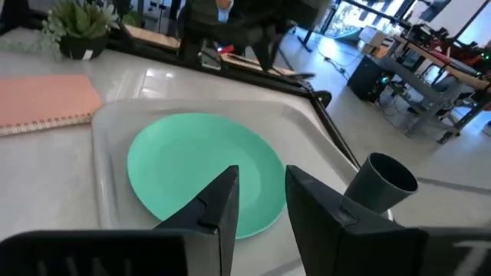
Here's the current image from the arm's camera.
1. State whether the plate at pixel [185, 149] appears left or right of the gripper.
left
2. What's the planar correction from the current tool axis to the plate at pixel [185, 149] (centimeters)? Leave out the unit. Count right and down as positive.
-10.7, 10.7
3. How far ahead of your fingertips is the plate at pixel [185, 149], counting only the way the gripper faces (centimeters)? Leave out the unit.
27.5
